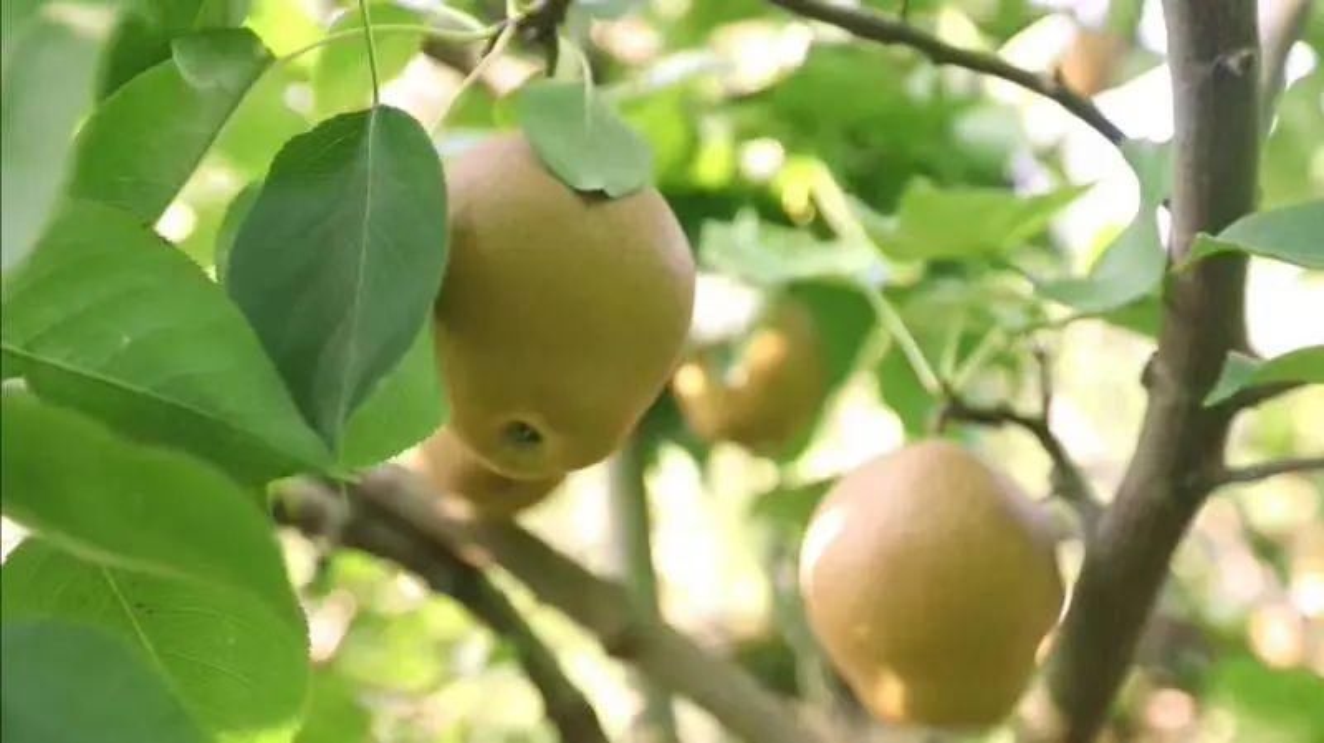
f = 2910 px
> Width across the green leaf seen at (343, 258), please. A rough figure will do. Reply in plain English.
The green leaf seen at (343, 258) is roughly 5 centimetres across.
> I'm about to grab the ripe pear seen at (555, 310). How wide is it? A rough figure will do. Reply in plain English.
The ripe pear seen at (555, 310) measures 7 centimetres across.
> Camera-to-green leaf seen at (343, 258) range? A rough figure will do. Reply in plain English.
The z-distance from the camera to the green leaf seen at (343, 258) is 72 centimetres.
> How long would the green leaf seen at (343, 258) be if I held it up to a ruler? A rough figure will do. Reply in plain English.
Taking its longest dimension, the green leaf seen at (343, 258) measures about 8 centimetres.
